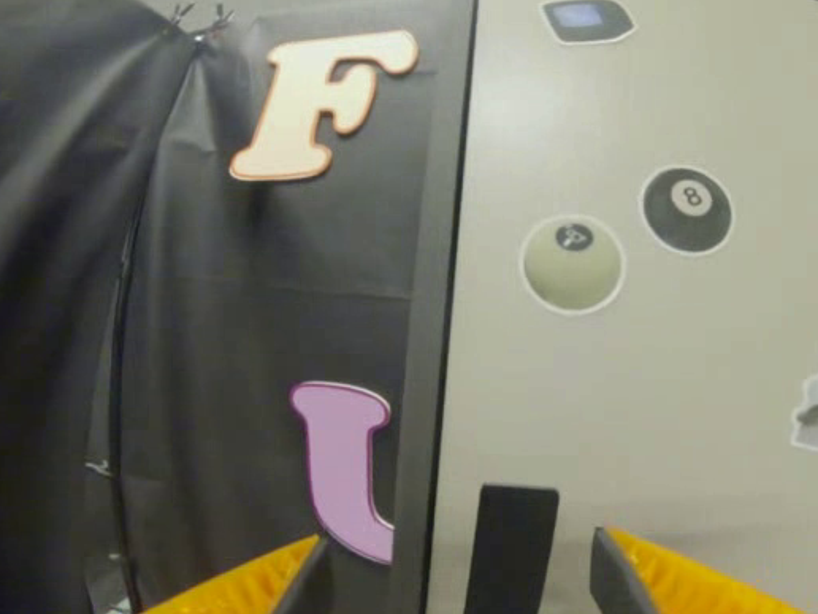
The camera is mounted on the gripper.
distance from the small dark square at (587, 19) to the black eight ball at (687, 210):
13.7 centimetres
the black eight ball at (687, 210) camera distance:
21.3 centimetres
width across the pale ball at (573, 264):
4.3 centimetres
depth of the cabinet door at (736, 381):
20.3 centimetres
